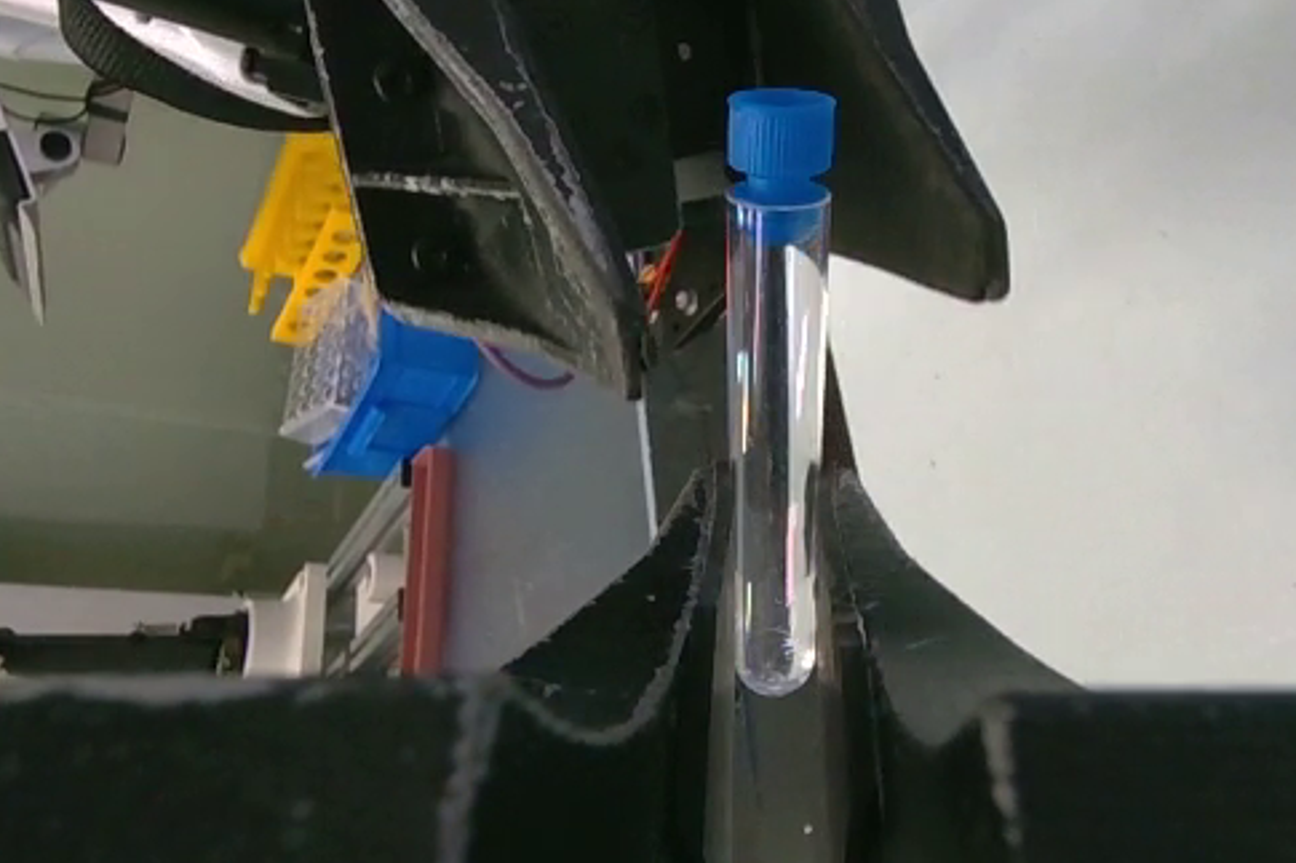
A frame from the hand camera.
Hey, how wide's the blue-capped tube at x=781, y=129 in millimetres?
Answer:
12 millimetres.
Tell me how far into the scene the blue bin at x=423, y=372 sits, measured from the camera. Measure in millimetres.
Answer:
852 millimetres.
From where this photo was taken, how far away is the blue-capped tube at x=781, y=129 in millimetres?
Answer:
122 millimetres.
